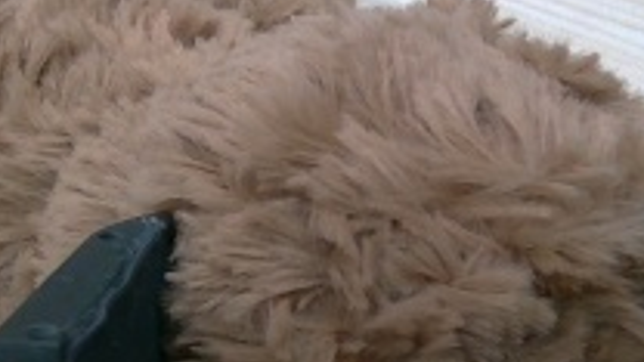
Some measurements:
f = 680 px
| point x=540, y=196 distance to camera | 0.08 m. |
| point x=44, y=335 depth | 0.06 m. |
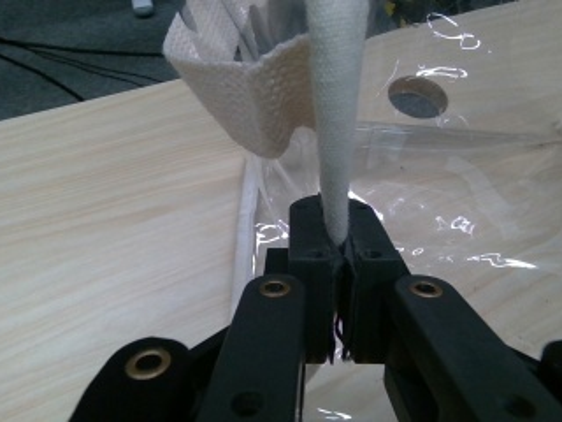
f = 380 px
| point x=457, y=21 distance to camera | 0.36 m. |
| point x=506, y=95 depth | 0.30 m. |
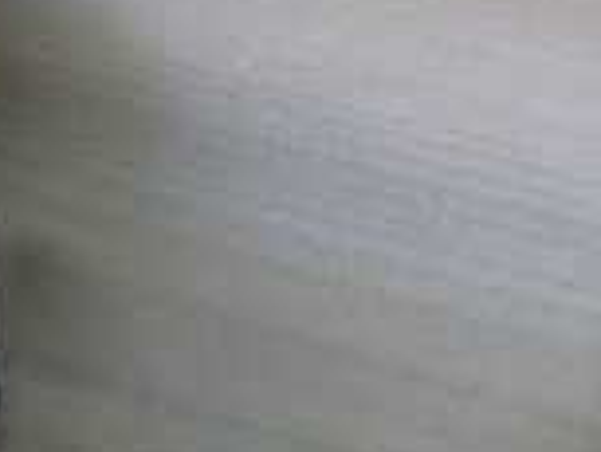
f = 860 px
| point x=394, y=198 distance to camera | 0.11 m. |
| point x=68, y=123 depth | 0.12 m. |
